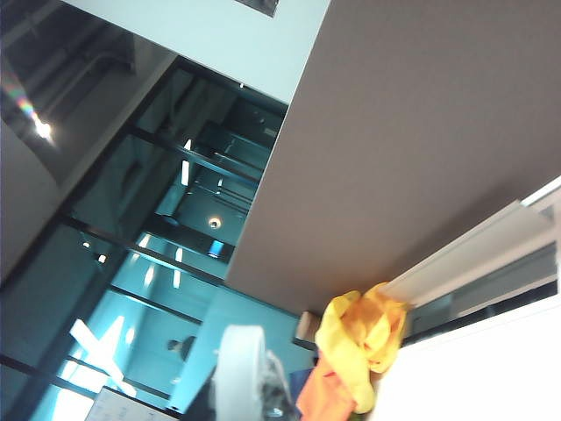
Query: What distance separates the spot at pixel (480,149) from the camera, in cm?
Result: The spot at pixel (480,149) sits about 45.8 cm away.
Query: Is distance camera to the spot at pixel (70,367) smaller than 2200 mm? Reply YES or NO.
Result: NO
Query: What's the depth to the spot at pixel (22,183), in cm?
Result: Around 250.1 cm.
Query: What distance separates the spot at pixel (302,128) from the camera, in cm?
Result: Depth: 51.2 cm.
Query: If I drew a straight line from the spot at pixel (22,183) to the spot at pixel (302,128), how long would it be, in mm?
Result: The distance is about 2595 mm.
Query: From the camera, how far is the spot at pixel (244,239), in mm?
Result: Maybe 829 mm.
